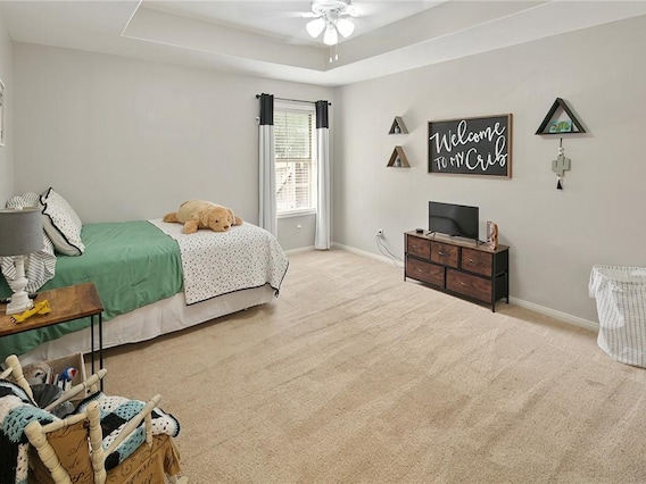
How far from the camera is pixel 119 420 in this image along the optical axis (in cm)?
144

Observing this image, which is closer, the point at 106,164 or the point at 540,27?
the point at 540,27

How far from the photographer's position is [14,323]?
1.95 meters

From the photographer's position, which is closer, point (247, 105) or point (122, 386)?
point (122, 386)

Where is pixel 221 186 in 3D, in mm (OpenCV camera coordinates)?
(-1283, -693, 5103)

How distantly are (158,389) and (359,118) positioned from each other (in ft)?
14.3

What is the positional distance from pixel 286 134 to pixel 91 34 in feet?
8.90

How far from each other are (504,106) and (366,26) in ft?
5.17

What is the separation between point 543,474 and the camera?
6.08 feet

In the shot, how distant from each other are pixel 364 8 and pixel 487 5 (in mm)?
1061

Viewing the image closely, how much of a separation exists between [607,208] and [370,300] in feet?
7.06

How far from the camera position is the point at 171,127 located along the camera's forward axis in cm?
459

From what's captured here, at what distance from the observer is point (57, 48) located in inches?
151

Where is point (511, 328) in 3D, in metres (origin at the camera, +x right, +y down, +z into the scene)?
(1.57, 0.73, 3.43)

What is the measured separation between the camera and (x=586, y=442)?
2060mm

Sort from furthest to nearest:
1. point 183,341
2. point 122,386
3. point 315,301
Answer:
point 315,301 > point 183,341 > point 122,386

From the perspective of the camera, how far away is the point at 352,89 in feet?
18.7

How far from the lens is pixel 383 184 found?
5380mm

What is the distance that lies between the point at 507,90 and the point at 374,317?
2471 mm

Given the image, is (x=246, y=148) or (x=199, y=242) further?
(x=246, y=148)

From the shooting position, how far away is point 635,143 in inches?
122

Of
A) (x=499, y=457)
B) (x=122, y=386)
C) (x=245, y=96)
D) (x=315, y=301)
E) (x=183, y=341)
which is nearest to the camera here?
(x=499, y=457)

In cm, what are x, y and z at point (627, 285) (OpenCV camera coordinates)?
(214, 31, 289)
